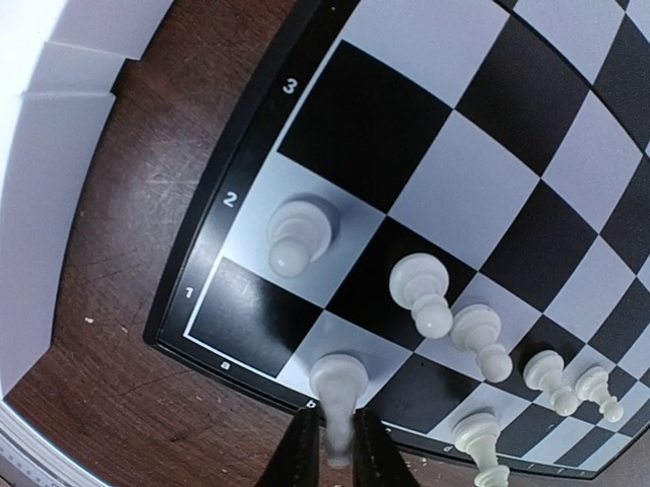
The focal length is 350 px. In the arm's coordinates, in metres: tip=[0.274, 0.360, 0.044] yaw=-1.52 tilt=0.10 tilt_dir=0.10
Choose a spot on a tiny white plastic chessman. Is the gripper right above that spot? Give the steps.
Tiny white plastic chessman: pixel (418, 283)
Going straight down, the gripper lands at: (335, 425)
Gap right in the picture ≈ 0.021 m
Gap up in the picture ≈ 0.045 m
Picture right, in the arm's axes = (cos(yaw), sin(yaw)) = (cos(-1.52), sin(-1.52)) = (0.051, -0.999)
Picture up, in the arm's axes = (-sin(yaw), cos(yaw)) = (0.999, 0.051)
Move = gap right · picture right + gap up · picture up = 0.021 · (0.051, -0.999) + 0.045 · (0.999, 0.051) = (0.046, -0.019) m
Target = tip + move = (0.274, 0.360) + (0.046, -0.019) = (0.320, 0.341) m
Distance to move = √(0.046² + (-0.019)²) = 0.050 m
Lined up (within 0.02 m)? 0.050 ≥ 0.02, so no
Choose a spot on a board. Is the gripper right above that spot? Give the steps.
Board: pixel (470, 132)
Going straight down, the gripper lands at: (335, 425)
Gap right in the picture ≈ 0.035 m
Gap up in the picture ≈ 0.081 m
Picture right, in the arm's axes = (cos(yaw), sin(yaw)) = (cos(-1.52), sin(-1.52)) = (0.051, -0.999)
Picture up, in the arm's axes = (-sin(yaw), cos(yaw)) = (0.999, 0.051)
Move = gap right · picture right + gap up · picture up = 0.035 · (0.051, -0.999) + 0.081 · (0.999, 0.051) = (0.083, -0.031) m
Target = tip + move = (0.274, 0.360) + (0.083, -0.031) = (0.357, 0.329) m
Distance to move = √(0.083² + (-0.031)²) = 0.089 m
Lined up (within 0.02 m)? 0.089 ≥ 0.02, so no
